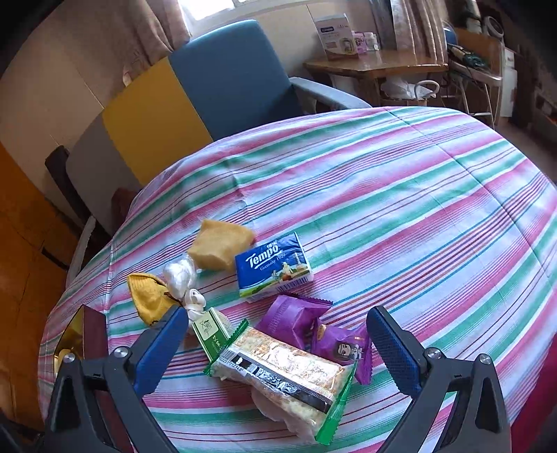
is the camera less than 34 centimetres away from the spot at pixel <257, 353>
Yes
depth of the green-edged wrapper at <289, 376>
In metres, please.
0.121 metres
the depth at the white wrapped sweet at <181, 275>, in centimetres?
22.0 centimetres
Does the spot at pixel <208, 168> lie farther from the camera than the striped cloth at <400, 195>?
Yes
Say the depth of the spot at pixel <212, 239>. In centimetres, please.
25.5 centimetres
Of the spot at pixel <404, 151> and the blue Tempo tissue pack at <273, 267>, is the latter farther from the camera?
No
